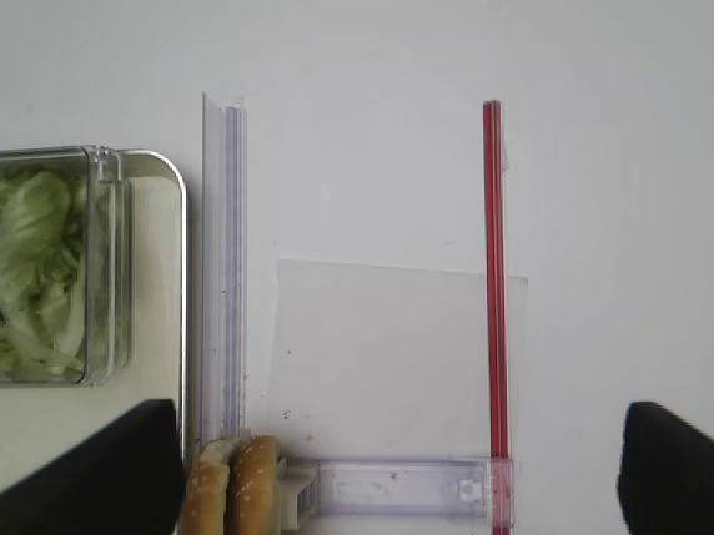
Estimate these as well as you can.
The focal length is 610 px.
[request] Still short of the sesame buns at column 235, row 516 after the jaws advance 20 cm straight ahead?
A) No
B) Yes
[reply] A
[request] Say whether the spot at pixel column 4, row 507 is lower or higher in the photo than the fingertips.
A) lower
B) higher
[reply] A
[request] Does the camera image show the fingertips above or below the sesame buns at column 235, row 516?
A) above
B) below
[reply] A
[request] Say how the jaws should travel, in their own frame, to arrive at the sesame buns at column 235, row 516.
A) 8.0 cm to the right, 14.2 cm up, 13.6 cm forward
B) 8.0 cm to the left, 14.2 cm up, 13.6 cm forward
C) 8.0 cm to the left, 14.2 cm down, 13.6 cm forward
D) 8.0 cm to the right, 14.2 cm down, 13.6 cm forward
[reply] C
